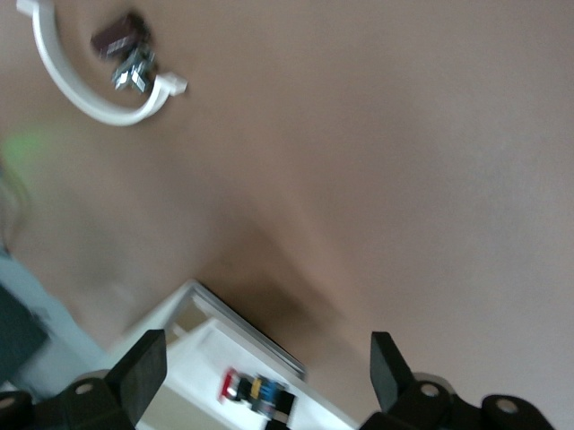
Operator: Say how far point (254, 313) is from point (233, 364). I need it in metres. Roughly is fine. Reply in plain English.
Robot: distance from point (254, 313) to point (233, 364) is roughly 0.18 metres
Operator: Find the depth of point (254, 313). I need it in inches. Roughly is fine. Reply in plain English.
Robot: The range from the camera to point (254, 313) is 24 inches.
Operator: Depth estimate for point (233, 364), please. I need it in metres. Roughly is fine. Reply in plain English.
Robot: The camera is separated from point (233, 364) by 0.42 metres.
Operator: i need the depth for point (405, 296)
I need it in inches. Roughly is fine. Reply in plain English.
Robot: Point (405, 296) has a depth from the camera of 19 inches.
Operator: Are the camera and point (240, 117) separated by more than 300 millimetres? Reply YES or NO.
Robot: YES
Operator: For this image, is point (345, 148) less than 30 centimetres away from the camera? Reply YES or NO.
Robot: NO
